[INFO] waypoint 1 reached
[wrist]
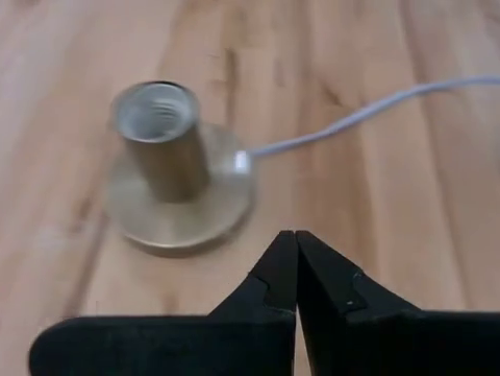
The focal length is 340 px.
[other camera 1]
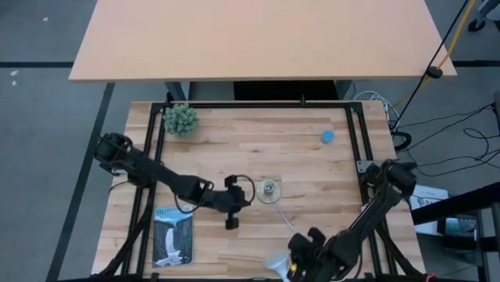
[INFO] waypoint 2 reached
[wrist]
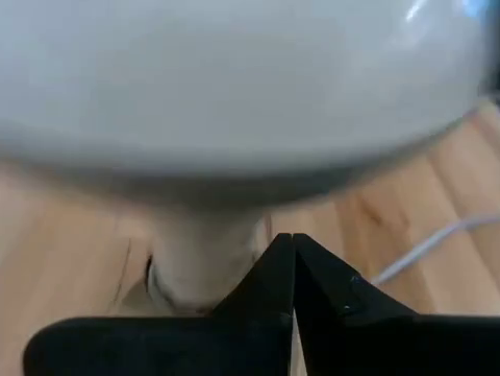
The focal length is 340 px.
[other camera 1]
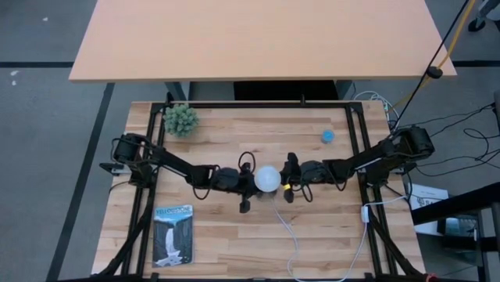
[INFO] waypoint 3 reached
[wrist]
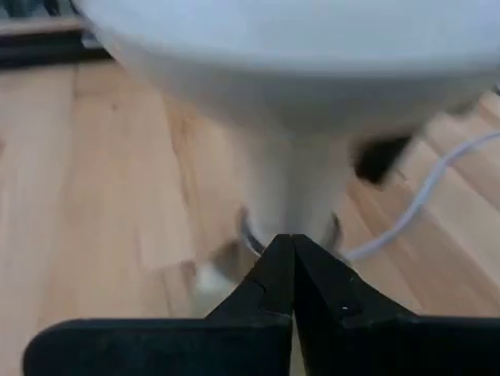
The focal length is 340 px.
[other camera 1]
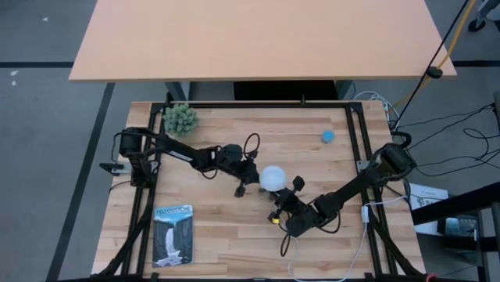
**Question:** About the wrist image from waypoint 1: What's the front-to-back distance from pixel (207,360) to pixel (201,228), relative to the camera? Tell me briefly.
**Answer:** Relative to pixel (207,360), pixel (201,228) is further back by 181 millimetres.

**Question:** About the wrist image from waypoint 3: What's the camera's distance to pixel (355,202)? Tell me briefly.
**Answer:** Pixel (355,202) has a depth from the camera of 251 millimetres.

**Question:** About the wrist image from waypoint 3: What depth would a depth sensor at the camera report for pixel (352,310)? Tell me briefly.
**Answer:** Looking through the camera, pixel (352,310) is about 59 millimetres away.

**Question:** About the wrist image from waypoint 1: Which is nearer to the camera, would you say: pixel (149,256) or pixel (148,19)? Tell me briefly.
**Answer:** Between pixel (148,19) and pixel (149,256), the nearer to the camera turns out to be pixel (149,256).

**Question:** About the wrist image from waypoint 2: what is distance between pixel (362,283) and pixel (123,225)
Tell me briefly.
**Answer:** Between pixel (362,283) and pixel (123,225), the distance is 193 millimetres.

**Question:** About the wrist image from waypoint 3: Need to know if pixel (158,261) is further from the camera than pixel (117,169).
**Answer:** Nope

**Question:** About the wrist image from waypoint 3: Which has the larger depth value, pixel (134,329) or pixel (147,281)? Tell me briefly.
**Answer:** Of pixel (134,329) and pixel (147,281), the one with the larger depth is pixel (147,281).

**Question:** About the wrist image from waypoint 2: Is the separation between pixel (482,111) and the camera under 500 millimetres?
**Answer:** Yep

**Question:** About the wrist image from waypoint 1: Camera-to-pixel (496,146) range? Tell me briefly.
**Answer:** In camera coordinates, pixel (496,146) has a depth of 249 millimetres.

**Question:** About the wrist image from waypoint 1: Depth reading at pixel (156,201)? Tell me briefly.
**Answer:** The distance between the lens and pixel (156,201) is 218 millimetres.

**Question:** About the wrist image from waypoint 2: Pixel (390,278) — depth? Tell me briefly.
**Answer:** The camera is separated from pixel (390,278) by 216 millimetres.

